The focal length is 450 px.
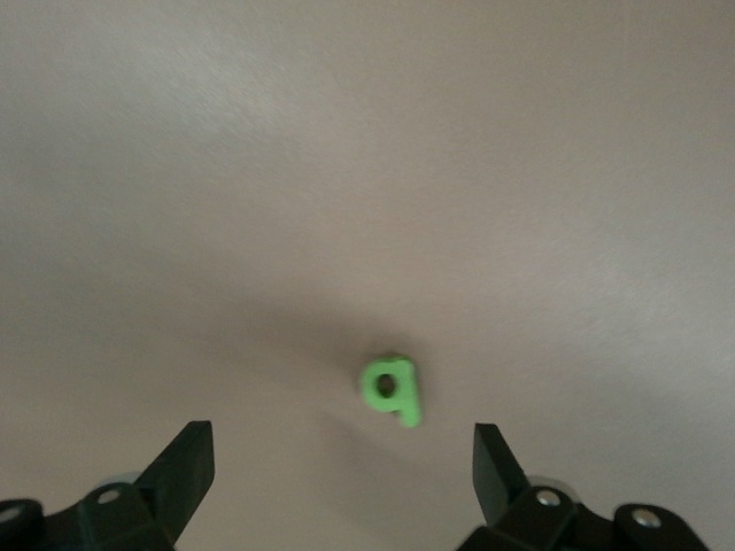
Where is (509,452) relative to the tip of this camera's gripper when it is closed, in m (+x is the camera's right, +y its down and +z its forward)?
(0.050, -0.012, -0.036)

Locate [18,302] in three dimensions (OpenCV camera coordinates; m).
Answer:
(-0.172, 0.011, 0.215)

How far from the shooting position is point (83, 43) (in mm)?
199

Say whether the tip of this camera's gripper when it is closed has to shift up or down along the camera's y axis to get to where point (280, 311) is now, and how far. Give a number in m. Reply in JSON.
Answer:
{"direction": "up", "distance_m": 0.048}

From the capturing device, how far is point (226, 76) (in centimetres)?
19.7

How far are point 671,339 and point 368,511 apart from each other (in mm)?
164

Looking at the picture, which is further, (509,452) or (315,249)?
(315,249)

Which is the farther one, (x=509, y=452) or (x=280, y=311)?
(x=280, y=311)

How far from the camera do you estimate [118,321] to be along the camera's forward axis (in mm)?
214

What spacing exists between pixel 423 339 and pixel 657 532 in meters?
0.12

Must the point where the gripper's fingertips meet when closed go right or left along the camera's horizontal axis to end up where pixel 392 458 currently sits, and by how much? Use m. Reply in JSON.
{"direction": "right", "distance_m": 0.020}

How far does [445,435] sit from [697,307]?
0.419 feet

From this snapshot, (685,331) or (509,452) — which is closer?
(509,452)

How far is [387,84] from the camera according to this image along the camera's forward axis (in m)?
0.19

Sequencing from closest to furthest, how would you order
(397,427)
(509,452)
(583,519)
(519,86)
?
(583,519) → (509,452) → (519,86) → (397,427)

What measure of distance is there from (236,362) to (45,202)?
11.7 centimetres

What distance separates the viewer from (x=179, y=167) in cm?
20.3

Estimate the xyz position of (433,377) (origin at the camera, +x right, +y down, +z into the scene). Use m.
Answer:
(0.029, 0.045, 0.208)

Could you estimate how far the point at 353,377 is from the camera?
21.0 cm

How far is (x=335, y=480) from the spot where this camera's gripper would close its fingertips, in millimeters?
64

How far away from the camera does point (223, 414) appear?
21.6 cm

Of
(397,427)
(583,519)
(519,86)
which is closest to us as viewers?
(583,519)

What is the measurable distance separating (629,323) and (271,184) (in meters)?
0.17

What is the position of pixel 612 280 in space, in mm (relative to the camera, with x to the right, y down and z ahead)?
(108, 0, 198)

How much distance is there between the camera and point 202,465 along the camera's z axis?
0.465 ft

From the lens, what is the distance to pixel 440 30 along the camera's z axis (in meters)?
0.19

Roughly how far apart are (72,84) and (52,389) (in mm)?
147
